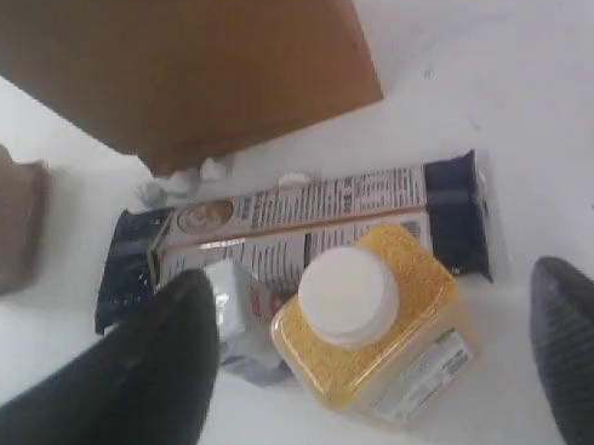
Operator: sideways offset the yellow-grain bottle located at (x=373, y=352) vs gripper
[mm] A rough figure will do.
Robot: right: 6 mm
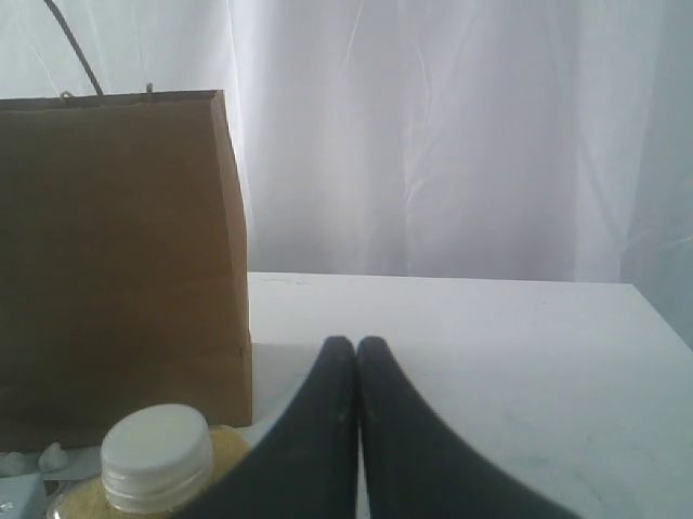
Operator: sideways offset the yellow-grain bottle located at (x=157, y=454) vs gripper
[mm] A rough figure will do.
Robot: left: 70 mm
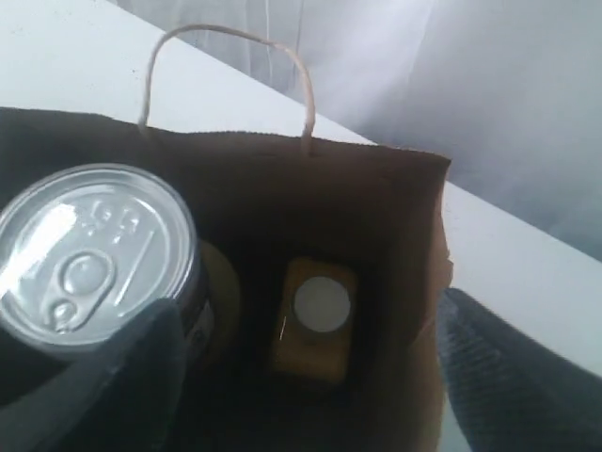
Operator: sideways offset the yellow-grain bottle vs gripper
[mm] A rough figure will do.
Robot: right: 4 mm
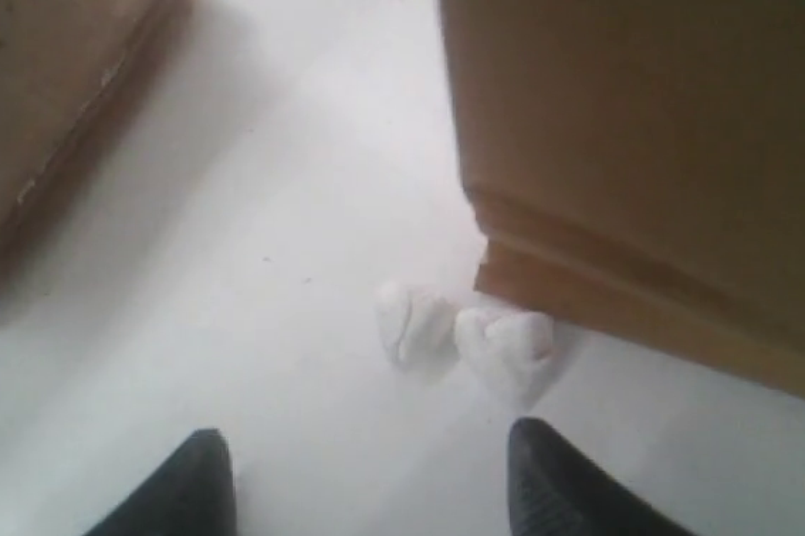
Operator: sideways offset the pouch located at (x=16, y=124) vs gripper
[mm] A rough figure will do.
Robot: left: 88 mm
